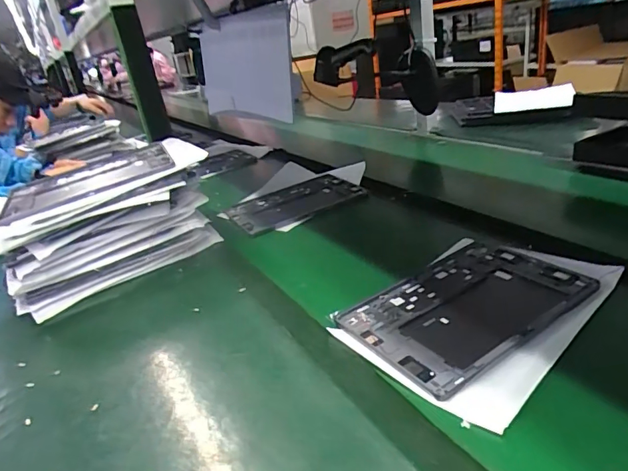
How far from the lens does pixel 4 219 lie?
64.8 cm

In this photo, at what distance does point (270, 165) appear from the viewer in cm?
128.6

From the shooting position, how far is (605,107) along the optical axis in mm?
788

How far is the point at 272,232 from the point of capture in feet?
2.691

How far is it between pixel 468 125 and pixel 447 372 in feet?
3.436

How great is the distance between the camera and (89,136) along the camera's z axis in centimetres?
175.4

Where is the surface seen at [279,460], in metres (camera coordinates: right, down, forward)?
(-0.028, 0.183, 0.372)

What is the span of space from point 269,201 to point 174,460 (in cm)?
62.9

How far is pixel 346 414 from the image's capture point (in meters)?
0.399

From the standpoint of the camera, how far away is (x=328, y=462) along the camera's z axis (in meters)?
0.362

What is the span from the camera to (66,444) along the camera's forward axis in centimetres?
43.8

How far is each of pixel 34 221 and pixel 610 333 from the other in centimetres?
73.4

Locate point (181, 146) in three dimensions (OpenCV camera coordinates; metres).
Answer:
(-0.233, -0.156, 0.805)

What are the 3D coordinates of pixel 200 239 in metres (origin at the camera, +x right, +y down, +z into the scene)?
(-0.196, 0.007, 0.789)

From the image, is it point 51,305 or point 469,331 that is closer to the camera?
point 469,331

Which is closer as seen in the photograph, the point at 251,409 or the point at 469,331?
the point at 251,409

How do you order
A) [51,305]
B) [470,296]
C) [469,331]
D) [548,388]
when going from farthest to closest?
[51,305], [470,296], [469,331], [548,388]

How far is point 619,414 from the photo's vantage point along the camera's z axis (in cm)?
35.9

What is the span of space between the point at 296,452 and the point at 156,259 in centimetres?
45.9

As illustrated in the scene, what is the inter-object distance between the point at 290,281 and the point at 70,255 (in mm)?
334

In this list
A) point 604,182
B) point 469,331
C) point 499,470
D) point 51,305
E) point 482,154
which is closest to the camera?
point 499,470

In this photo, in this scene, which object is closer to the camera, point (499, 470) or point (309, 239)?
point (499, 470)

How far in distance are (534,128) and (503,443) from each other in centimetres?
103.6
